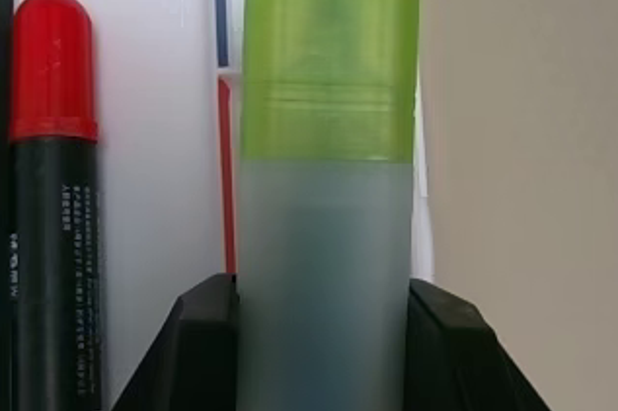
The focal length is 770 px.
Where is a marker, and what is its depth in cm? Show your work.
Pixel: (53, 59)
Opposite edges: (17, 305), (99, 304)
Span in pixels = sqrt((99 - 17)^2 + (305 - 304)^2) = 82 px
Actual span: about 1.6 cm
Distance = focal length * actual span / span in pixels = 770 * 1.6 / 82 = 15.0 cm
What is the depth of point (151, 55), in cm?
16.2
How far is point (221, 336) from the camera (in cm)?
9.4
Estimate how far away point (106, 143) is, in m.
0.161
